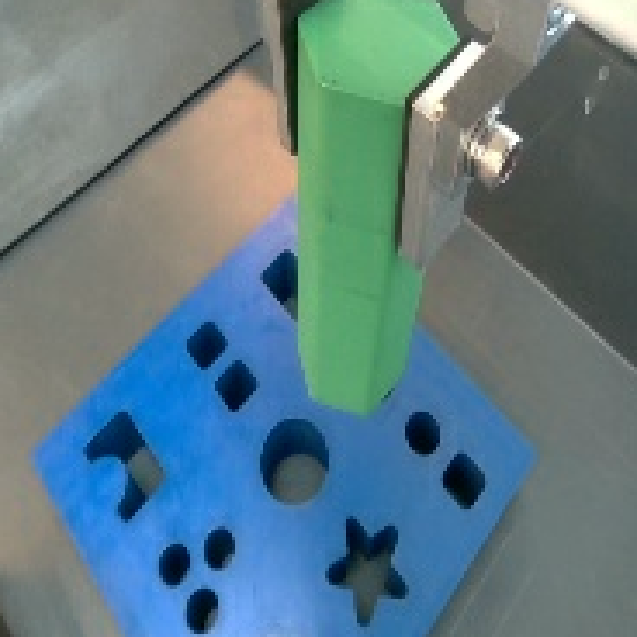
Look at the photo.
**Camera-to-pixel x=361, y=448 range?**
34.7 cm

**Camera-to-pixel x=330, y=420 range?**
35.5 cm

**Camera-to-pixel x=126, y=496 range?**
34.6 cm

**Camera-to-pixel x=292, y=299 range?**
44.0 cm

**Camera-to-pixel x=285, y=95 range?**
13.4 cm

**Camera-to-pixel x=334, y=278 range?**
14.7 cm

